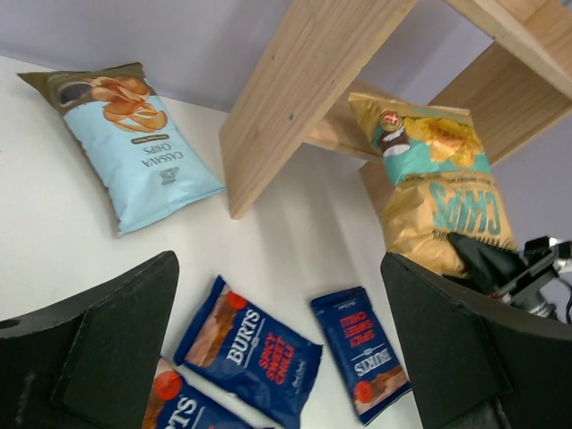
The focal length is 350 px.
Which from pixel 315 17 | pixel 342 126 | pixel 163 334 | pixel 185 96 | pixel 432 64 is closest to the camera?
pixel 163 334

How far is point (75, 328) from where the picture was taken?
76 millimetres

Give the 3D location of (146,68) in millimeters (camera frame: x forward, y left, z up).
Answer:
(620, 248, 259)

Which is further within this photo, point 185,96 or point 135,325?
point 185,96

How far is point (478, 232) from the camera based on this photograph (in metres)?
0.436

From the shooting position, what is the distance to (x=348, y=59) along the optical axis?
386 millimetres

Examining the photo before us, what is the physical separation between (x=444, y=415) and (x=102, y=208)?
490mm

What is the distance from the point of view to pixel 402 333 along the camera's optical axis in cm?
12.8

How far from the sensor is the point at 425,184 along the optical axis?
0.416 metres

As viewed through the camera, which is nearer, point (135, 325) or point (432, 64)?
point (135, 325)

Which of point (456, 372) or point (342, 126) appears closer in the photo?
point (456, 372)

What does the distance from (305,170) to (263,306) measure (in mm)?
350

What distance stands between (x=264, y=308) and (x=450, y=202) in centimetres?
30.0

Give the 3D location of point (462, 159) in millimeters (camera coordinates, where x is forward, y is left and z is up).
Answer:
(439, -223, 70)

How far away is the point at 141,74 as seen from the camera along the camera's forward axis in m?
0.573

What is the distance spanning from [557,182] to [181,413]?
0.797 m

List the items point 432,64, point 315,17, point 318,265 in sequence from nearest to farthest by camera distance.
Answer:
point 315,17 < point 318,265 < point 432,64

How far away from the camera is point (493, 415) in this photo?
73 mm

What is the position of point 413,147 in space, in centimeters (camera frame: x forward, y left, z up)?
(42.4, -15.5, 8.1)

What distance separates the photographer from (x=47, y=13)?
20.01 inches

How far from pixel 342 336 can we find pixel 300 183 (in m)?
0.324

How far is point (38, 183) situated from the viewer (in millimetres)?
452

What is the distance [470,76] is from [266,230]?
0.481m
